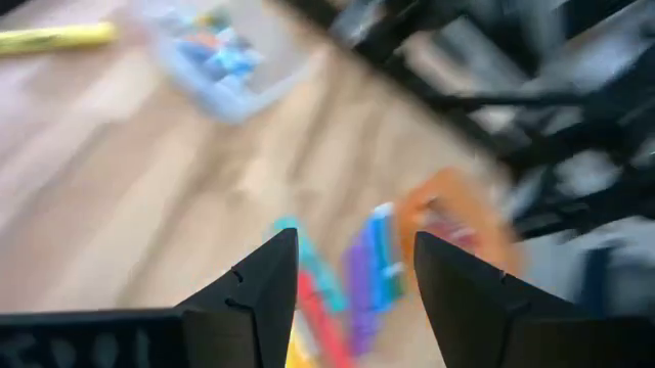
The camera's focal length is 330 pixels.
1. Find the distance between the surface at (449,85) and the camera.
around 66.8 centimeters
2. Depth to the surface at (235,163), please.
around 38.2 centimeters
3. Is the surface at (478,184) farther from the camera than the surface at (77,117), or is it the other way around?
the surface at (478,184)
4. Give me the depth of the surface at (284,217).
around 38.8 centimeters
5. Relative to the camera, is the surface at (247,90) farther off than the surface at (15,200)? (Y/N)
Y
6. Not the pixel distance, the real one: how far is the surface at (235,163) from the surface at (449,85)?
around 48.6 centimeters
7. Measure the surface at (247,90) to the surface at (478,184), straight line.
around 43.5 centimeters
